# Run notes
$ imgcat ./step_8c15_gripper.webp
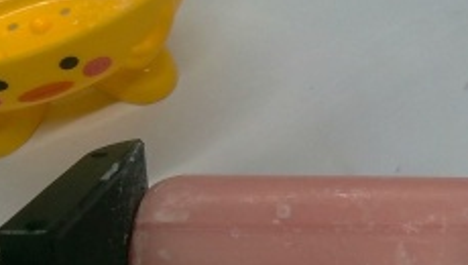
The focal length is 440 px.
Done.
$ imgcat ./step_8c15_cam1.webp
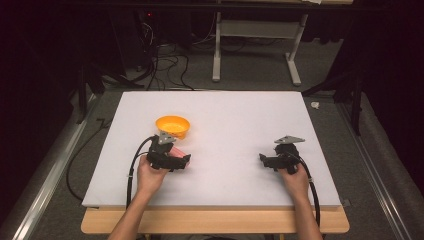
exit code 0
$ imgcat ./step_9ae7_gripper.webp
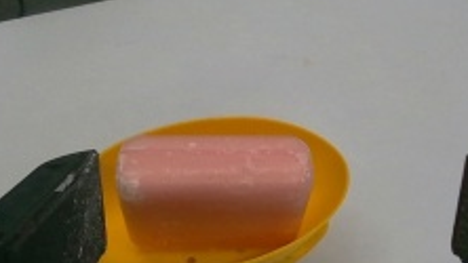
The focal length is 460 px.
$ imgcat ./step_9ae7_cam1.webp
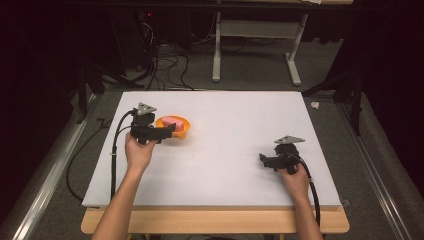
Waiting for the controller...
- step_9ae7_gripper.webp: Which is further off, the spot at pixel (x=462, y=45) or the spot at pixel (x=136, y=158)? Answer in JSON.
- {"estimate": "spot at pixel (x=462, y=45)"}
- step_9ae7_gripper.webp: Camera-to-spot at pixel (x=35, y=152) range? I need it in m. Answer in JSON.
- {"estimate_m": 0.271}
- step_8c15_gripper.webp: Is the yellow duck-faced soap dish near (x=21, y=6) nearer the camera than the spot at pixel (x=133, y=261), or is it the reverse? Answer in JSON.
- {"estimate": "spot at pixel (x=133, y=261)"}
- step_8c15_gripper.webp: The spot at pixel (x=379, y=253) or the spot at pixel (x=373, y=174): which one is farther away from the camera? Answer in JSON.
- {"estimate": "spot at pixel (x=373, y=174)"}
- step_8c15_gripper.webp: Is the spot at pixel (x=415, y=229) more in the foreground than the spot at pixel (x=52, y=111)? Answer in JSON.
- {"estimate": true}
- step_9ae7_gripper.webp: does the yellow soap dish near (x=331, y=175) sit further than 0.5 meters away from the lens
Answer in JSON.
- {"estimate": false}
